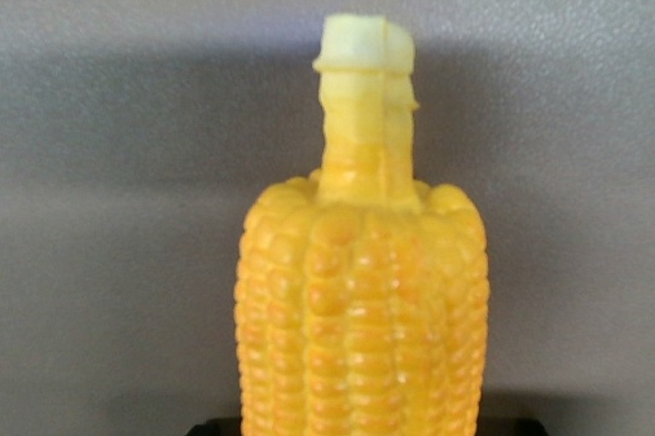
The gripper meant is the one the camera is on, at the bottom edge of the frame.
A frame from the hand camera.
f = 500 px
Under 2 in from my fingertips to the corn at (364, 289)? Yes or no?
=> No.
